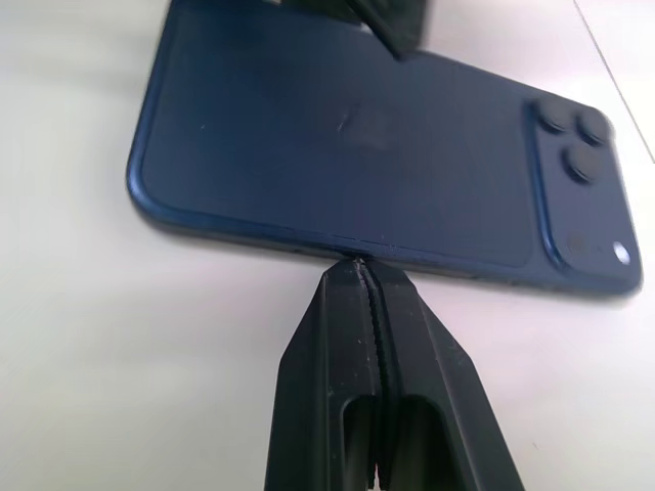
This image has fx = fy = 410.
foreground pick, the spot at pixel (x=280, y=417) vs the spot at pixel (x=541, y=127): the spot at pixel (x=280, y=417)
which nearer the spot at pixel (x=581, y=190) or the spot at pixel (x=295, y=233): the spot at pixel (x=295, y=233)
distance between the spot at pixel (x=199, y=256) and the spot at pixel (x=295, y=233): 1.1 inches
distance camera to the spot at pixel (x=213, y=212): 3.9 inches
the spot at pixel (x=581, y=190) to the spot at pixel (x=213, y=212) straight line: 5.1 inches
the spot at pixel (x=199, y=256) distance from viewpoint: 4.2 inches
